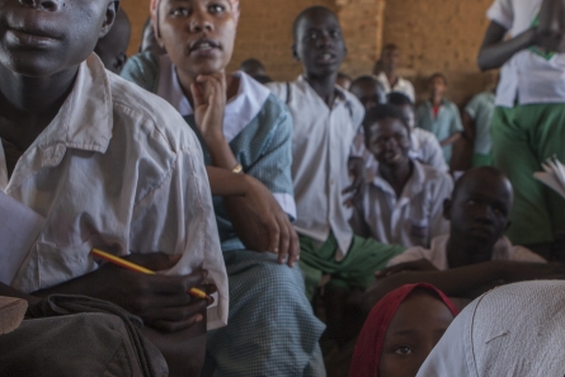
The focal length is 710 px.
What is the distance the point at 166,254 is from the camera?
51.2 inches

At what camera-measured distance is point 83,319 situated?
941 mm

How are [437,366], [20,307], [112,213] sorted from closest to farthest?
[20,307] → [437,366] → [112,213]

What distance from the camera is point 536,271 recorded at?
86.0 inches

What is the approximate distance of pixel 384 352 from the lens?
1.55 meters

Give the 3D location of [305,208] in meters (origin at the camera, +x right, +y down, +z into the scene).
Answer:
(0.09, 0.08, 2.79)

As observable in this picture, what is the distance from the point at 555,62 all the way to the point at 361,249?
44.5 inches

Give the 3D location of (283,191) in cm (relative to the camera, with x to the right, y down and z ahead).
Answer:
(0, 1, 197)

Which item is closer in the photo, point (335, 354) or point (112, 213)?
point (112, 213)

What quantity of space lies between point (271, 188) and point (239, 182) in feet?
0.93

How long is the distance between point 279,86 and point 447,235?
1.05 meters

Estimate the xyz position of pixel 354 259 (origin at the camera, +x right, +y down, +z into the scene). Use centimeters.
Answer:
(28, 27, 271)

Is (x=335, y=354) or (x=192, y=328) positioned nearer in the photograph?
(x=192, y=328)

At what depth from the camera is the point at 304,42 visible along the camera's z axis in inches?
131

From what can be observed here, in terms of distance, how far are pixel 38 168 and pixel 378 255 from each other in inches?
67.5

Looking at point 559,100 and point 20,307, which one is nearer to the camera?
point 20,307

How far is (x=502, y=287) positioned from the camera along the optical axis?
42.0 inches

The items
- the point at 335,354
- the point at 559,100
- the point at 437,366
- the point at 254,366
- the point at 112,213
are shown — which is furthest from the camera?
the point at 559,100

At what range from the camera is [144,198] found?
1.28 meters

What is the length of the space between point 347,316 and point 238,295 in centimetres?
90

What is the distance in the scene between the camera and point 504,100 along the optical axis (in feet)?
10.2

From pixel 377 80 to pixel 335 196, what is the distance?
8.52ft

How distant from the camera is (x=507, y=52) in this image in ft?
10.1
